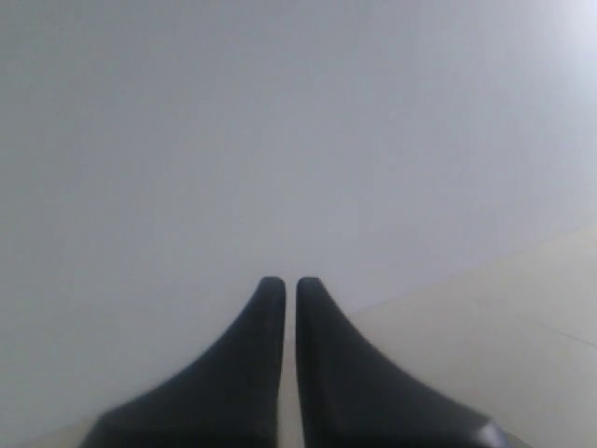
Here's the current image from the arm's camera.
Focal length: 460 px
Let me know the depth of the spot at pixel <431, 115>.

~0.802m

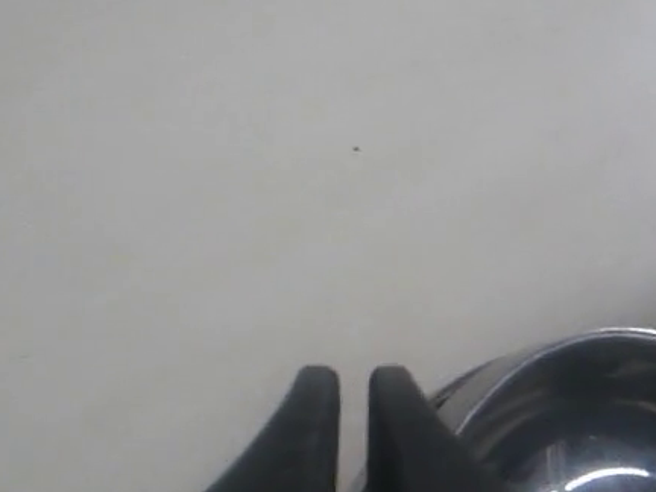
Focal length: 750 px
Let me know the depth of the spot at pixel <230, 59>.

~0.287m

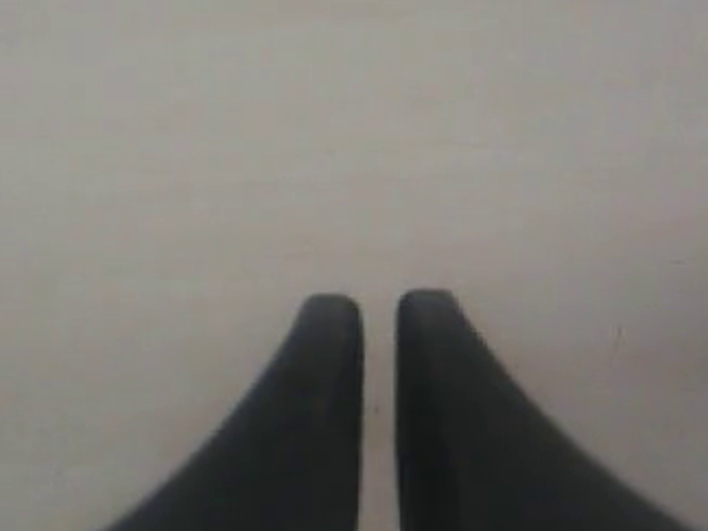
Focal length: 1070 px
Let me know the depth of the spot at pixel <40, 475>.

~0.361m

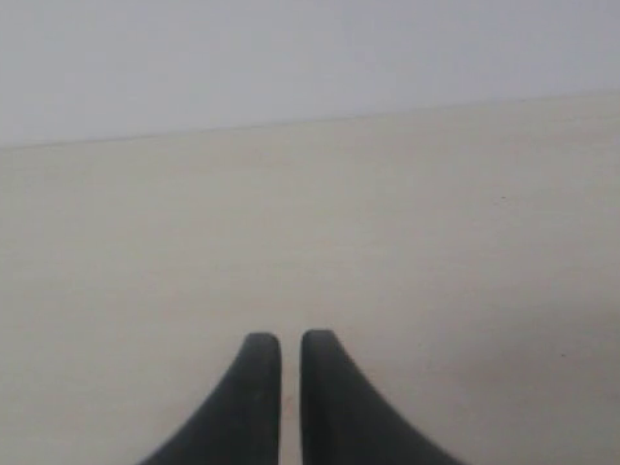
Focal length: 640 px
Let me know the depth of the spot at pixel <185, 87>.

~0.663m

